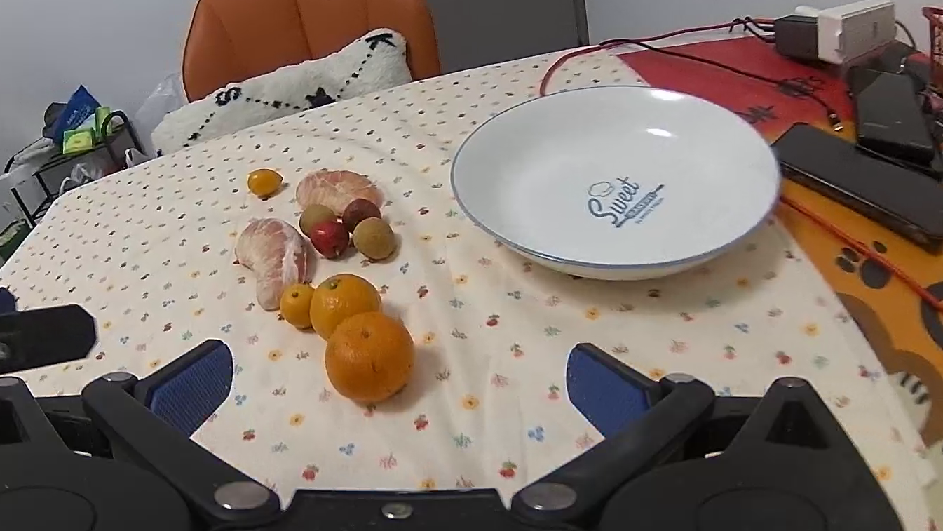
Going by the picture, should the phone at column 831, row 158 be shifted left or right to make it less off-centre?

Left

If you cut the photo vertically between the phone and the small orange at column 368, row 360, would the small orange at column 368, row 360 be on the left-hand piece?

Yes

